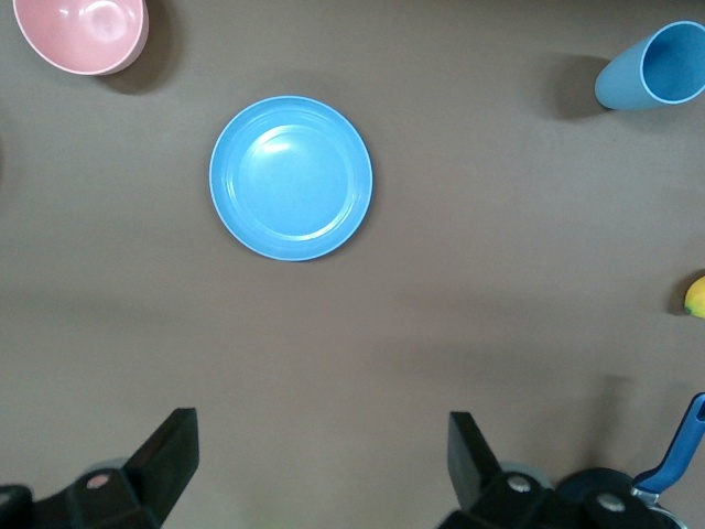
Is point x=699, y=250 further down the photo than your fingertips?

No

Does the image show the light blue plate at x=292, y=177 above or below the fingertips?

Above

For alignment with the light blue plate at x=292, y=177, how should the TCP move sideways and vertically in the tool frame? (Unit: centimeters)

6.5 centimetres to the left, 12.7 centimetres up

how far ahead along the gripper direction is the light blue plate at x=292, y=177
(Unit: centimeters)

Around 39.2 centimetres

